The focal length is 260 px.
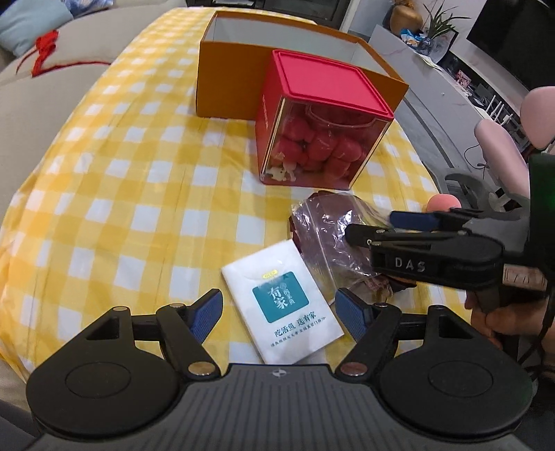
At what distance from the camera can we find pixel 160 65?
1.273ft

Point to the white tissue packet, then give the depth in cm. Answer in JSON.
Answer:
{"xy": [283, 307], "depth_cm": 20.4}

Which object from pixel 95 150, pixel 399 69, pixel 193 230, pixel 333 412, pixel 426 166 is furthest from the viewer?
pixel 399 69

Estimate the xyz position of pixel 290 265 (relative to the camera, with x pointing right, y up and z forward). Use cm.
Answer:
(1.1, -3.0, 22.2)

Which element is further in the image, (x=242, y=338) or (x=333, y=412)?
(x=242, y=338)

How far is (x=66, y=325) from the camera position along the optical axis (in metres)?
0.158

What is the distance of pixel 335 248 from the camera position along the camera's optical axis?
227mm

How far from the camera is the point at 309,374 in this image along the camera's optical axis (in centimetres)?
5.6

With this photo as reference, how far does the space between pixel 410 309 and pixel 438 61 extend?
2.289 metres

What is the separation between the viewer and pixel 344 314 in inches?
4.91

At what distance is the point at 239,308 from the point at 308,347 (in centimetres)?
6.5

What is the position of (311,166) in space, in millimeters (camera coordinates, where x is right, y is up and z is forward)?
(36, 70, 274)

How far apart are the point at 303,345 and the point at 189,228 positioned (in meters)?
0.149

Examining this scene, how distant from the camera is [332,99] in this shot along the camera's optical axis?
20.5cm

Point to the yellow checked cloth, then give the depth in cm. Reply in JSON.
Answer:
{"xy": [104, 194], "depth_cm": 23.4}

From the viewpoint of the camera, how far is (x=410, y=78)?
163.2 centimetres

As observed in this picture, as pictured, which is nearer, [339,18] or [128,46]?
[128,46]

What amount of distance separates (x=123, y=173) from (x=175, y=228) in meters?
0.101

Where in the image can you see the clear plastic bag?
(330, 239)

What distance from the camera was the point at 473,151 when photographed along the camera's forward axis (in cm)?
120.0
